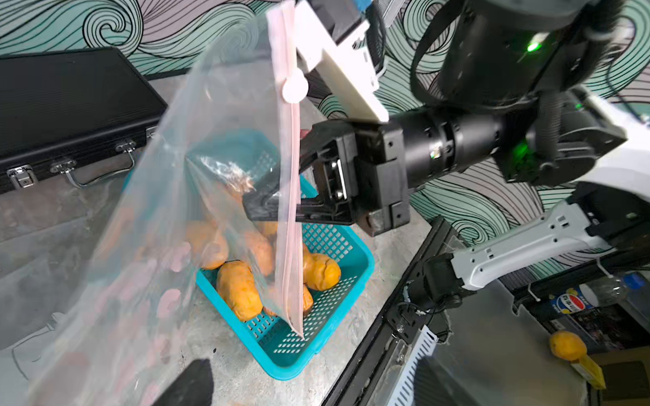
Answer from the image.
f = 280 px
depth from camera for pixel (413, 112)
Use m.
0.210 metres
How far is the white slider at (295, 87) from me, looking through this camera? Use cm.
14.7 centimetres
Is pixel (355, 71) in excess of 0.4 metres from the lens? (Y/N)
N
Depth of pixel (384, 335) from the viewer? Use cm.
54.8 centimetres
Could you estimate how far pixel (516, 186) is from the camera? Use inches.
27.8 inches
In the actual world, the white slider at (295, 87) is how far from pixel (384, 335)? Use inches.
20.5 inches
